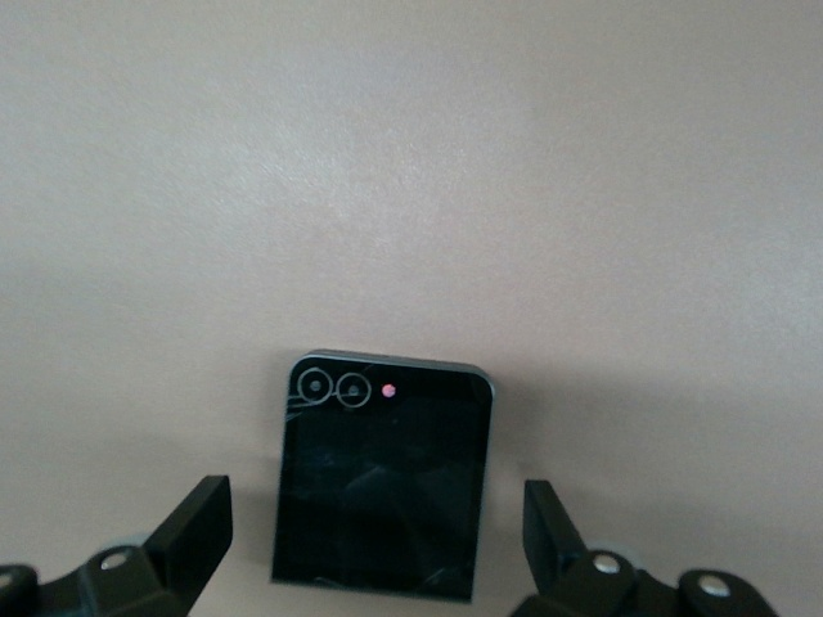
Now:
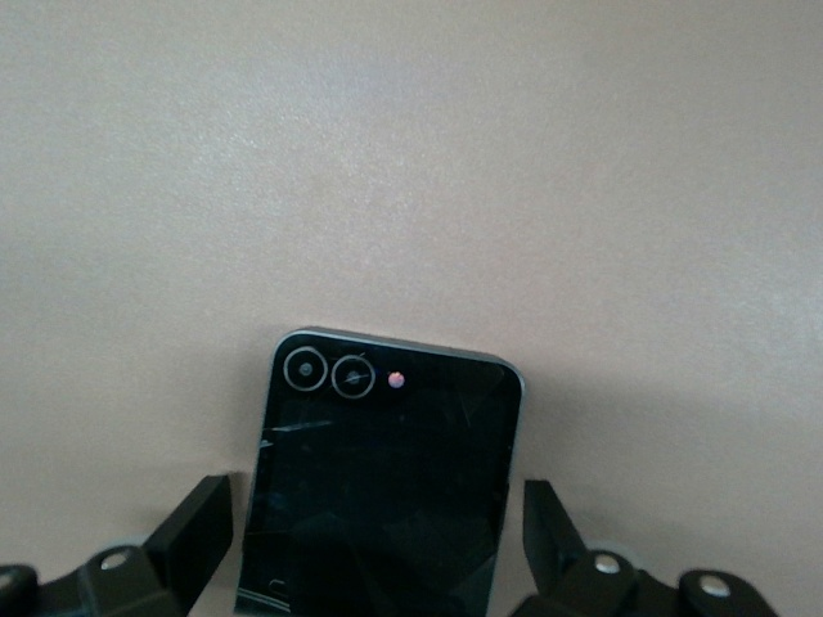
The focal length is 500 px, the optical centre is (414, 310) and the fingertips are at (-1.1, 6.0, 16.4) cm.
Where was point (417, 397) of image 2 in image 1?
[406, 404]
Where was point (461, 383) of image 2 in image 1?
[442, 391]
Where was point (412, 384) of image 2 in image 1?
[402, 394]
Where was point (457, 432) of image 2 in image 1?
[440, 432]
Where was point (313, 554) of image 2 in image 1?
[333, 533]
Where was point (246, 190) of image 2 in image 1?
[260, 241]
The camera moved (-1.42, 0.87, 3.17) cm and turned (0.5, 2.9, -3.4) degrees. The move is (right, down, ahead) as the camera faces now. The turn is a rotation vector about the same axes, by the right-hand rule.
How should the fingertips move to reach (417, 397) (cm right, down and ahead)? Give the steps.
Match in image 1: (406, 404)
Lens distortion: small
With the camera's turn undone = (406, 404) rotated by (-0.5, -2.9, 3.4) degrees = (375, 407)
Shift in x = 375 − 417 = -42 px
Pixels from centre = 375 − 414 = -39 px
Depth = (focal length × move right − pixels from centre × move ahead) ÷ shift = (500 × (-1.42) − (-39) × 3.17) ÷ (-42) = (-710 − (-123.63)) ÷ (-42) = -586.37 ÷ (-42) = 14.0 cm
Right of the camera = (x − centre x) × depth ÷ focal length = (417 − 414) × 14.0 ÷ 500 = 0.1 cm
Down from the camera = (y − centre y) × depth ÷ focal length = (397 − 310) × 14.0 ÷ 500 = 2.4 cm
Offset = (right, down, depth) − fingertips = (0.1, 2.4, 14.0) − (-1.1, 6.0, 16.4) = (1.2, -3.6, -2.4) cm
Between the fingers? no
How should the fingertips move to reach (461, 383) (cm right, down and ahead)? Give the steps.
Match in image 1: (442, 391)
Lens distortion: small
With the camera's turn undone = (442, 391) rotated by (-0.5, -2.9, 3.4) degrees = (412, 396)
Shift in x = 412 − 461 = -49 px
Pixels from centre = 412 − 414 = -2 px
Depth = (focal length × move right − pixels from centre × move ahead) ÷ shift = (500 × (-1.42) − (-2) × 3.17) ÷ (-49) = (-710 − (-6.34)) ÷ (-49) = -703.66 ÷ (-49) = 14.4 cm
Right of the camera = (x − centre x) × depth ÷ focal length = (461 − 414) × 14.4 ÷ 500 = 1.4 cm
Down from the camera = (y − centre y) × depth ÷ focal length = (383 − 310) × 14.4 ÷ 500 = 2.1 cm
Offset = (right, down, depth) − fingertips = (1.4, 2.1, 14.4) − (-1.1, 6.0, 16.4) = (2.5, -3.9, -2.0) cm
Between the fingers? no
